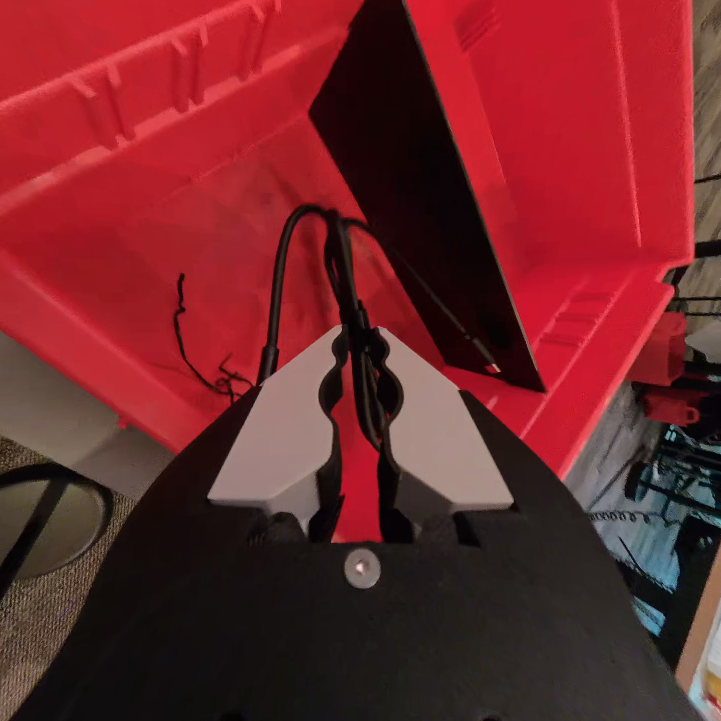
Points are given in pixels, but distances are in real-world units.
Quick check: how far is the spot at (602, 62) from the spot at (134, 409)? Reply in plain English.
Around 283 mm.
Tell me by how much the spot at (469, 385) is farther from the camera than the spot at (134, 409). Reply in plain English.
About 111 mm further away.
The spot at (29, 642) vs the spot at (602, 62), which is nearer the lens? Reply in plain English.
That would be the spot at (602, 62).
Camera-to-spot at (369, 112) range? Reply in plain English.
Its depth is about 128 mm.
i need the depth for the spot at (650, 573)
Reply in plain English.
I'd estimate 3413 mm.
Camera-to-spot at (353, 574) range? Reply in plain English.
51 mm.
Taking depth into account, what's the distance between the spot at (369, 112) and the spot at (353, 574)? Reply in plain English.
I get 161 mm.
